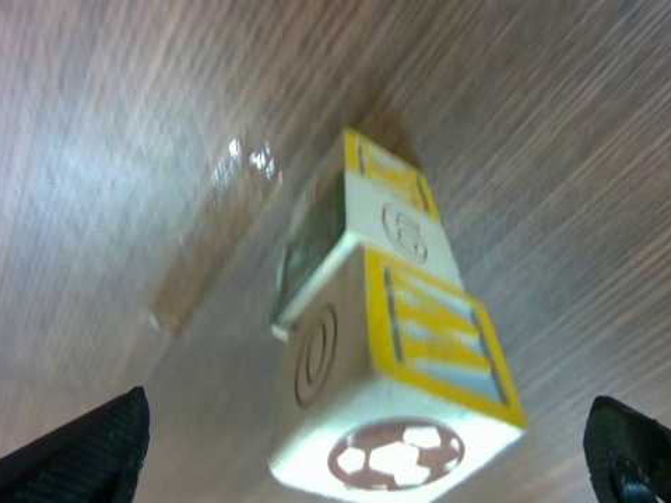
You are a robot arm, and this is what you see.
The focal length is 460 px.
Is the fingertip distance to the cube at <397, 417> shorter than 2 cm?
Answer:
no
